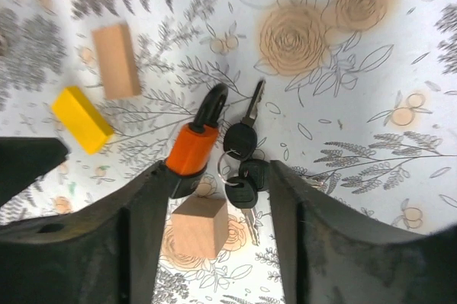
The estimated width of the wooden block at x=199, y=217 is four centimetres.
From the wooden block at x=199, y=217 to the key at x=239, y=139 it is six centimetres.
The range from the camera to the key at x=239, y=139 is twenty-two centimetres.
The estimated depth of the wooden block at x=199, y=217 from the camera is twenty-one centimetres.
